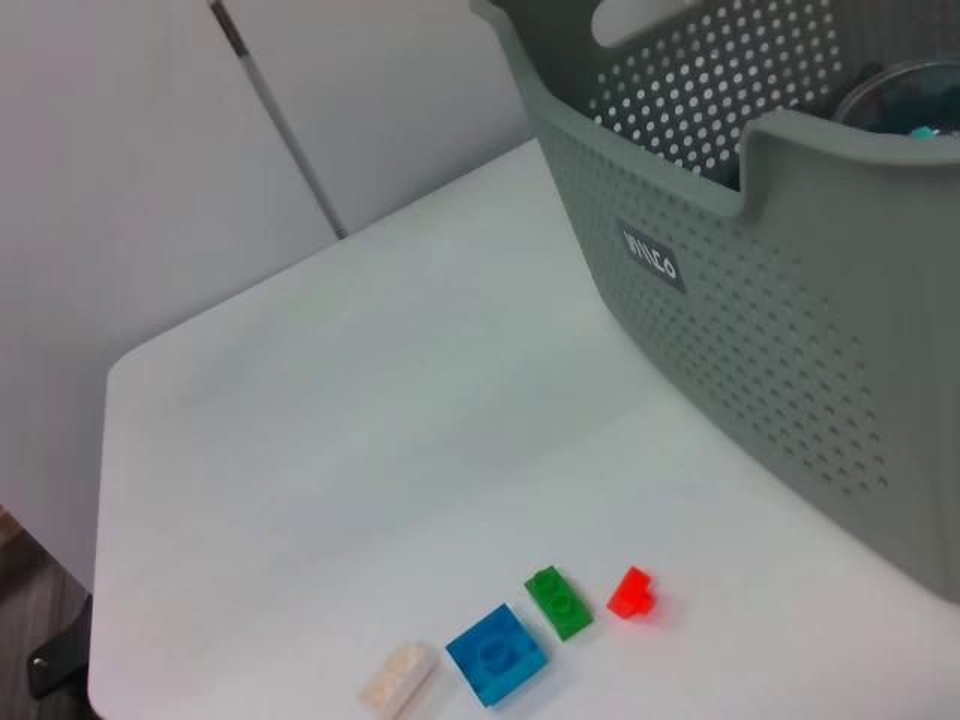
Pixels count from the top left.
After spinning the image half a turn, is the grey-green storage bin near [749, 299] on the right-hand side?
no
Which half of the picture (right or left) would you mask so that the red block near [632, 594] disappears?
right
